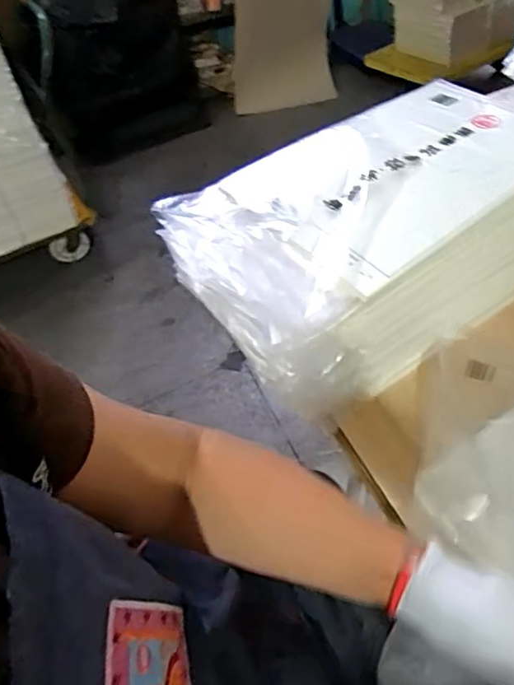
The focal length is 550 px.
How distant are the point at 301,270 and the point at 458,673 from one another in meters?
0.344

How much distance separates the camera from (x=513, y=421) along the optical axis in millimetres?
577

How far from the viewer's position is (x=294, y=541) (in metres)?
0.412

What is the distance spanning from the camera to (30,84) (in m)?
2.178

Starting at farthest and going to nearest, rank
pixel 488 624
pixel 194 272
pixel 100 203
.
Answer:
pixel 100 203 → pixel 194 272 → pixel 488 624

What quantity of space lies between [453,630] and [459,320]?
0.427 meters

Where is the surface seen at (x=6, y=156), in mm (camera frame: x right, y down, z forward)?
(-809, -653, 2013)

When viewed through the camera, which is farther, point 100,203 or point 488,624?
point 100,203

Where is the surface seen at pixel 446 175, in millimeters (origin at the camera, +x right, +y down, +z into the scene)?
(218, -195, 587)

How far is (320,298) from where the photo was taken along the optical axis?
0.509 metres

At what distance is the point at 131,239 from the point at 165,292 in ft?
1.374

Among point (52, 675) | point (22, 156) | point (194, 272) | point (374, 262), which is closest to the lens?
point (52, 675)

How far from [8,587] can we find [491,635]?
25.9cm

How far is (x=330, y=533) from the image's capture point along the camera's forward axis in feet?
1.312

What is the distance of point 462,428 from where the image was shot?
1.983 feet

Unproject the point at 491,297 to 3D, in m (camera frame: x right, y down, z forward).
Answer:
(0.322, -0.064, 0.704)

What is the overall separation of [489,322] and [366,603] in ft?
1.465

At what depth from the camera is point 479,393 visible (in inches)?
24.77

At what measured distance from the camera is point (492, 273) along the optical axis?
662 millimetres

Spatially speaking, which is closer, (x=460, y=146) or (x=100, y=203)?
(x=460, y=146)

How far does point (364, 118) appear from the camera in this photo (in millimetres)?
696

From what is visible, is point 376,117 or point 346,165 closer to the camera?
point 346,165

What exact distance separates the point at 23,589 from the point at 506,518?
1.368 feet
